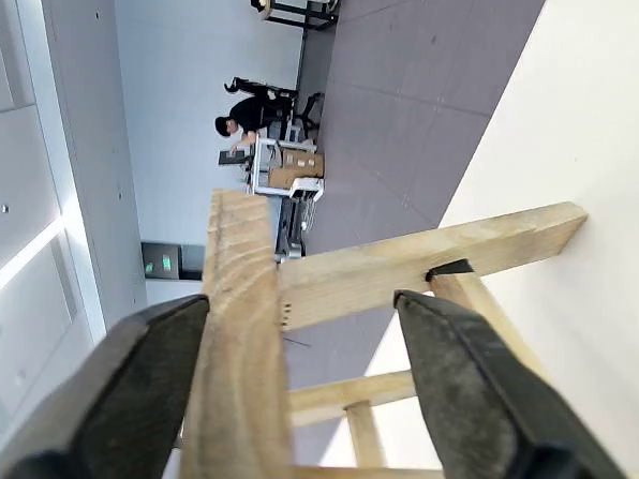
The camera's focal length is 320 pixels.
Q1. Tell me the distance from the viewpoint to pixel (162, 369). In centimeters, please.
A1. 6.9 centimeters

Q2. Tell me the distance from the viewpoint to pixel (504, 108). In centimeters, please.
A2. 28.2 centimeters

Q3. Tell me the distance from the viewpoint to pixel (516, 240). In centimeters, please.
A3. 17.6 centimeters

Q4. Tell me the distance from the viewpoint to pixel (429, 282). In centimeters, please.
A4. 15.5 centimeters

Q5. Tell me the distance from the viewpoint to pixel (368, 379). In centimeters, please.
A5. 23.4 centimeters

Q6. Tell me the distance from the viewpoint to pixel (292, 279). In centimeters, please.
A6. 12.3 centimeters

